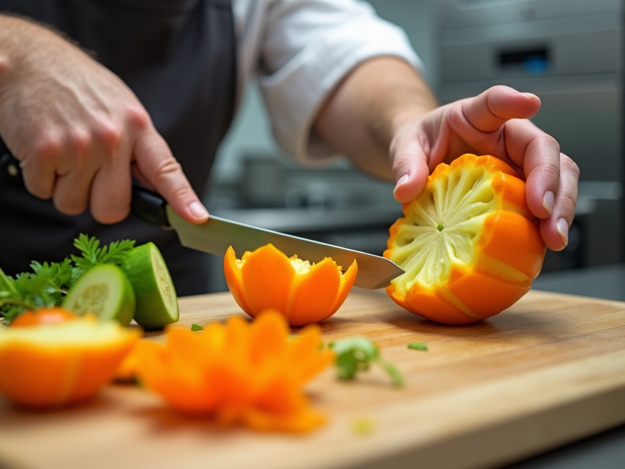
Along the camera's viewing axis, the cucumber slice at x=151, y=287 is 74.0 centimeters out.
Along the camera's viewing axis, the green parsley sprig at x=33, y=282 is 71.0 centimeters out.
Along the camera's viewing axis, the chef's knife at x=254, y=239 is 84.1 centimeters out.
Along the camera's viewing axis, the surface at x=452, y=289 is 76.3 centimeters out.
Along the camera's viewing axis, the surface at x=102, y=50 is 103.5 centimeters out.
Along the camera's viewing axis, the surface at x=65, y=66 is 82.5 centimeters out.
